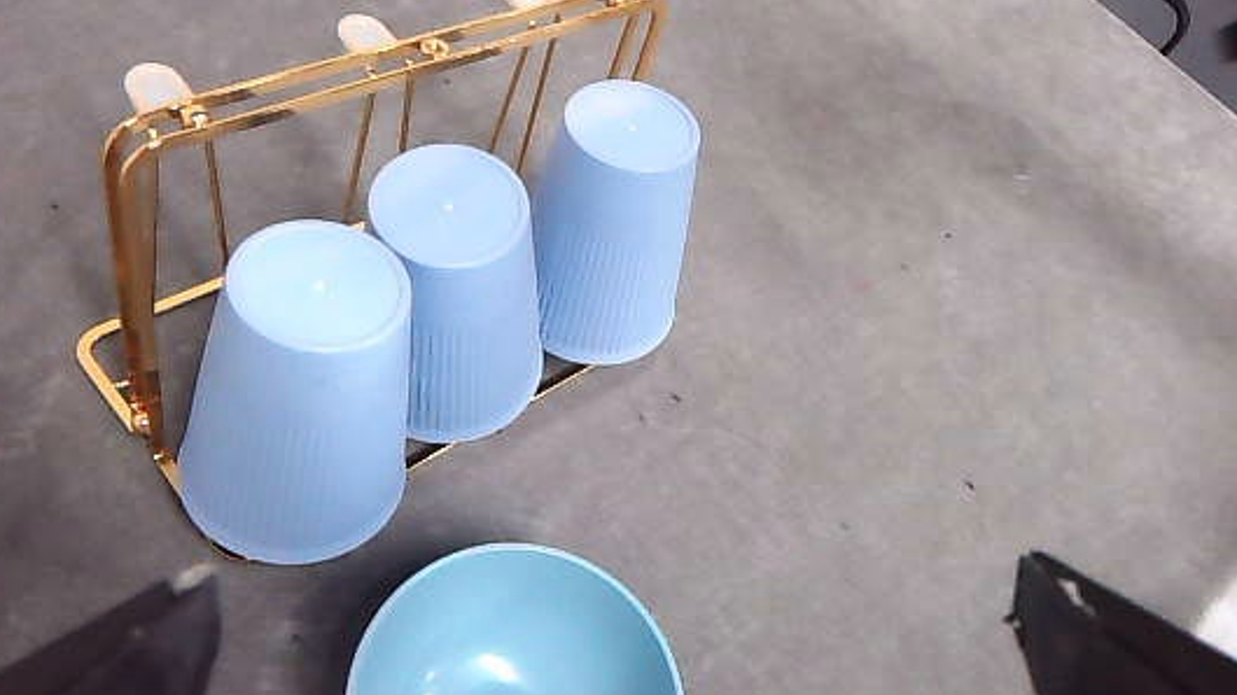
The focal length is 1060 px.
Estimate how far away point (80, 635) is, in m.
0.10
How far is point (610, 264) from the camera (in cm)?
45.2
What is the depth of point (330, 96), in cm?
35.0
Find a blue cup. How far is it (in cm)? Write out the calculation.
Location: (292, 446)
Opposite edges: (197, 388), (406, 395)
Span in pixels = sqrt((406 - 197)^2 + (395 - 388)^2) = 209 px
Physical span ≈ 6.9 cm
Depth = focal length * physical span / span in pixels = 1060 * 6.9 / 209 = 35.0 cm
